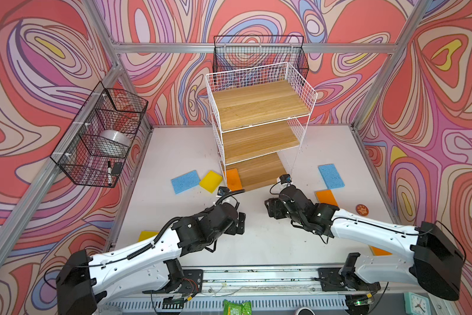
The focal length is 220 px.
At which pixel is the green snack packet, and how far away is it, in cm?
(245, 308), 68.8 cm
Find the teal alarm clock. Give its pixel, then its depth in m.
(415, 304), 0.688 m
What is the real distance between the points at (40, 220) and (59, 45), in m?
0.52
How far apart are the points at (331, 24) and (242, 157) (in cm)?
66.0
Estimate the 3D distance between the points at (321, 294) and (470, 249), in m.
0.46
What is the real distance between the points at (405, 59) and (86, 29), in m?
1.26
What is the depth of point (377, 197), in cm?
96.8
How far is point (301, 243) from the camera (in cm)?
83.7
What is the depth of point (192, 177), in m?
1.00
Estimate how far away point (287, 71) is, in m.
0.80
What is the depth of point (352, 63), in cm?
101.5
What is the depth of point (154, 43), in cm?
92.1
